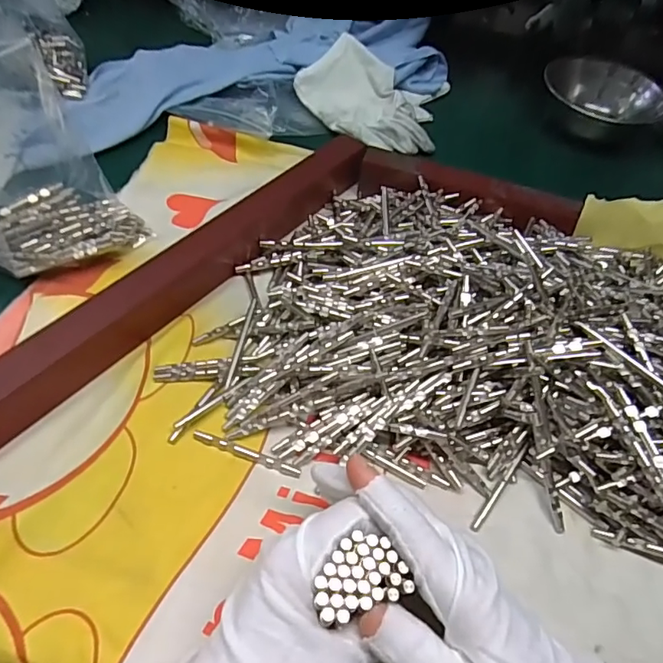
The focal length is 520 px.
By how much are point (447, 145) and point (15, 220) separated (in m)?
0.695

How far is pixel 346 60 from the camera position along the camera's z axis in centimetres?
53.6

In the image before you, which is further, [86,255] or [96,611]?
[86,255]

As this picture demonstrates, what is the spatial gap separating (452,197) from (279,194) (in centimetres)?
14.4

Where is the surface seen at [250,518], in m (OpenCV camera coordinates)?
(-0.045, 0.105, 0.291)

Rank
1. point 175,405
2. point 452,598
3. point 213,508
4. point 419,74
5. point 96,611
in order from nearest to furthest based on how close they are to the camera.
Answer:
point 452,598, point 96,611, point 213,508, point 175,405, point 419,74

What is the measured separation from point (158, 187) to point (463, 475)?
0.340m

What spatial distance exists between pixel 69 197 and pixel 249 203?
13.7cm

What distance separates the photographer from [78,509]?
0.283 metres

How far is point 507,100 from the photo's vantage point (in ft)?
2.312

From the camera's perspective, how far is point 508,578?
282 mm

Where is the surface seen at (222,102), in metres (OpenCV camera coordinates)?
(-0.106, -0.222, 0.502)

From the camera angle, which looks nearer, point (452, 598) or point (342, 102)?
point (452, 598)

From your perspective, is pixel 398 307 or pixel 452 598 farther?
pixel 398 307

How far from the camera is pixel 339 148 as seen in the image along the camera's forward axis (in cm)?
44.7

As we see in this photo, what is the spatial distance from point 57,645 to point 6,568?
4.8 centimetres

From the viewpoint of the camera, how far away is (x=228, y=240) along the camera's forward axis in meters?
0.385

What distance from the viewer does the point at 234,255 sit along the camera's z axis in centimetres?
39.3

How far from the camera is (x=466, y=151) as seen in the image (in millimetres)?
844

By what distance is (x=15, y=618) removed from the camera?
25.1 centimetres

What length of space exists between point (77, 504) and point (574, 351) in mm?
298

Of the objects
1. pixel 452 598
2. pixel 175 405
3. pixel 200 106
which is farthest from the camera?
pixel 200 106

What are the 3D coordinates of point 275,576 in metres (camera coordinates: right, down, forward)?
(-0.023, 0.102, 0.215)
